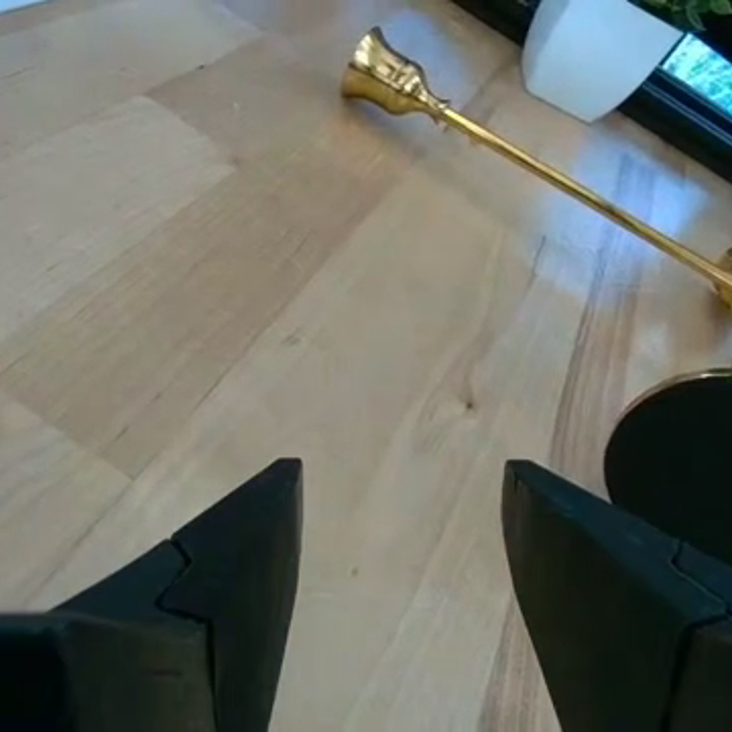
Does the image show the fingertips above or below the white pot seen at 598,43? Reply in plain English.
In the image, the fingertips are below the white pot seen at 598,43.
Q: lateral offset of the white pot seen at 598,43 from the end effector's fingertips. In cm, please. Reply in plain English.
To line the gripper up with the white pot seen at 598,43, it needs to move 13.7 cm right.
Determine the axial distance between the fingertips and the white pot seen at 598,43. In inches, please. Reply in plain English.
Only counting the approach direction, the white pot seen at 598,43 is forward of the fingertip plane by 12.6 in.
